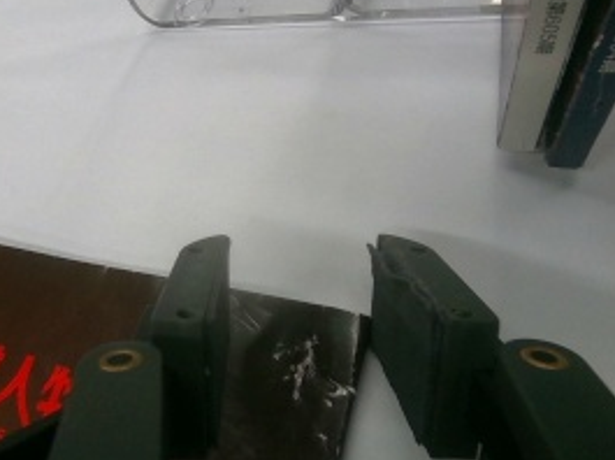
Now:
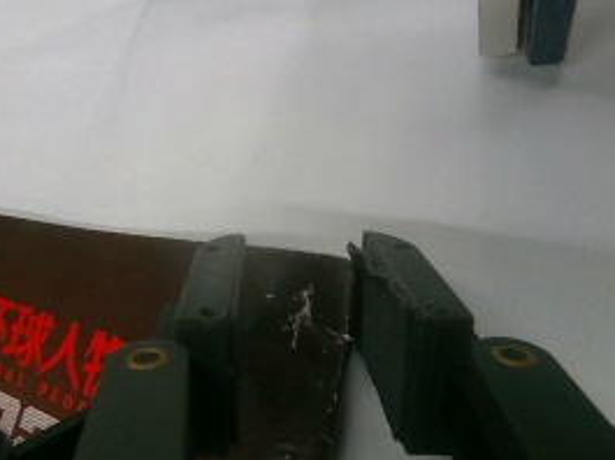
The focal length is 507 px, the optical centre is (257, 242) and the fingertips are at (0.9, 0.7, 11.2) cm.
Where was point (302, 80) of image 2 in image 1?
[309, 141]
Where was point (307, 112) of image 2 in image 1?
[312, 174]
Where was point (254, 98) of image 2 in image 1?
[256, 152]
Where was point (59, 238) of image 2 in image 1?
[20, 263]
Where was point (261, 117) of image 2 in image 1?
[262, 171]
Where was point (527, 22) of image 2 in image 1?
[554, 125]
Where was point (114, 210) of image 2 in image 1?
[90, 242]
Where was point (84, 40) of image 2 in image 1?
[75, 68]
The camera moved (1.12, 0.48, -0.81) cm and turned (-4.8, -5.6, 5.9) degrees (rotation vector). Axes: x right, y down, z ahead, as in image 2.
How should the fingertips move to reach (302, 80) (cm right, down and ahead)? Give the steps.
Match in image 1: (309, 141)
Lens distortion: small
Without the rotation = (309, 141) rotated by (4.8, 5.6, -5.9) degrees = (348, 87)
Parallax in x = 348 − 302 = 46 px
Pixels from centre = 348 − 257 = 91 px
Depth = (focal length × move right − pixels from centre × move ahead) ÷ parallax = (507 × 1.12 − 91 × (-0.81)) ÷ 46 = (567.84 − (-73.71)) ÷ 46 = 641.55 ÷ 46 = 13.9 cm
Right of the camera = (x − centre x) × depth ÷ focal length = (302 − 257) × 13.9 ÷ 507 = 1.2 cm
Down from the camera = (y − centre y) × depth ÷ focal length = (80 − 242) × 13.9 ÷ 507 = -4.4 cm
From the fingertips = (right, down, depth) − fingertips = (1.2, -4.4, 13.9) − (0.9, 0.7, 11.2) = (0.3, -5.1, 2.7) cm
Between the fingers? no
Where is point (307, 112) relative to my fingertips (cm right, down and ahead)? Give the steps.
Match in image 1: (312, 174)
Lens distortion: small
Without the rotation = (312, 174) rotated by (4.8, 5.6, -5.9) degrees = (354, 121)
Parallax in x = 354 − 307 = 47 px
Pixels from centre = 354 − 257 = 97 px
Depth = (focal length × move right − pixels from centre × move ahead) ÷ parallax = (507 × 1.12 − 97 × (-0.81)) ÷ 47 = (567.84 − (-78.57)) ÷ 47 = 646.41 ÷ 47 = 13.8 cm
Right of the camera = (x − centre x) × depth ÷ focal length = (307 − 257) × 13.8 ÷ 507 = 1.4 cm
Down from the camera = (y − centre y) × depth ÷ focal length = (112 − 242) × 13.8 ÷ 507 = -3.5 cm
From the fingertips = (right, down, depth) − fingertips = (1.4, -3.5, 13.8) − (0.9, 0.7, 11.2) = (0.5, -4.2, 2.6) cm
Between the fingers? no
